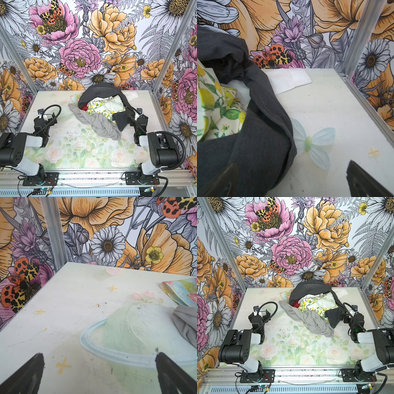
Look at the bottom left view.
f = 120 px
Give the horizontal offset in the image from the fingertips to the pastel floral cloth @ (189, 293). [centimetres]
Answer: 24 centimetres right
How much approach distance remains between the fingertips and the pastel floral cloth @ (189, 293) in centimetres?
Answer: 21 centimetres
